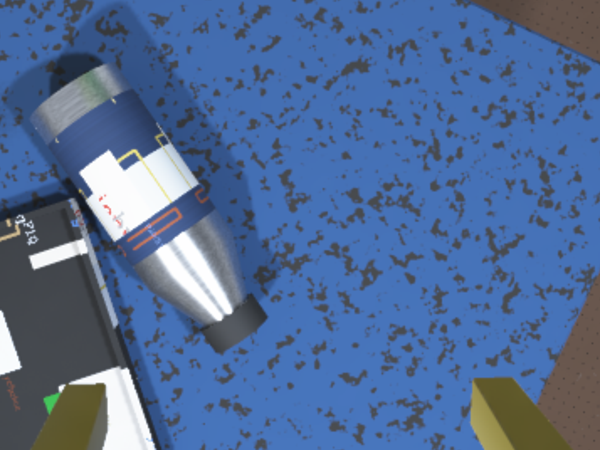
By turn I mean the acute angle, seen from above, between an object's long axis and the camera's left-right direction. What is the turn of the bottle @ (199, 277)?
56°
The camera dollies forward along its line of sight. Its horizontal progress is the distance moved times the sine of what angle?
6°
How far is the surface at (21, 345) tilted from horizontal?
0°
